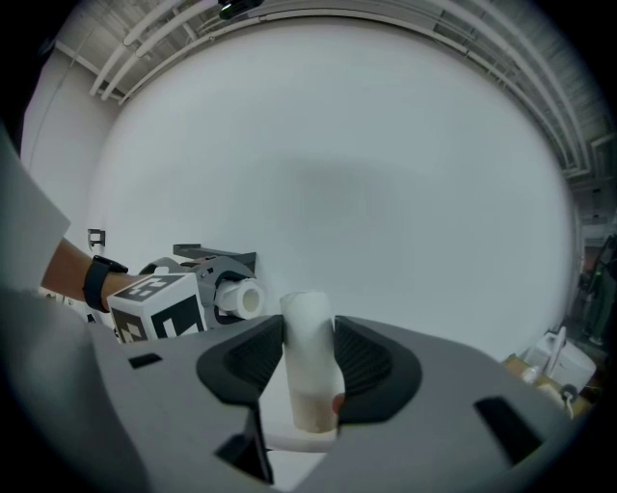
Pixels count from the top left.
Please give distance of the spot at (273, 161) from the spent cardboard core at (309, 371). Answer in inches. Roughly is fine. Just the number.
15

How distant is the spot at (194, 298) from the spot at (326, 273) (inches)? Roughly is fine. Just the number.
9

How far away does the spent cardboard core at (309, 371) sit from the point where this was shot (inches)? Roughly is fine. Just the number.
4

